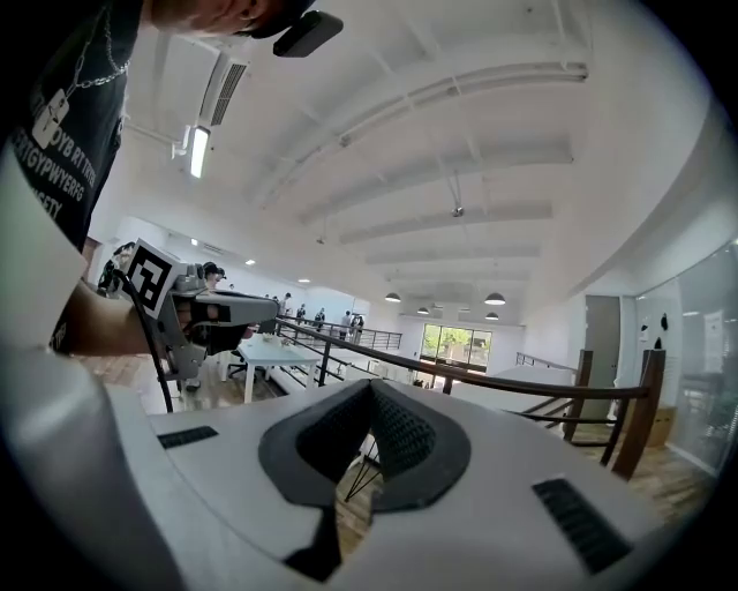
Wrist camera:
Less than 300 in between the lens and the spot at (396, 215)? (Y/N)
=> Y.
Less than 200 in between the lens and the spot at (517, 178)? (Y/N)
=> Y.
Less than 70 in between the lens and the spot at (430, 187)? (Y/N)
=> N.
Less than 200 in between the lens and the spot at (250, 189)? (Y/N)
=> Y.
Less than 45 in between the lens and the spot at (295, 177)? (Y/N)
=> N.
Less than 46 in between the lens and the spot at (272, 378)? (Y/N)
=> N.
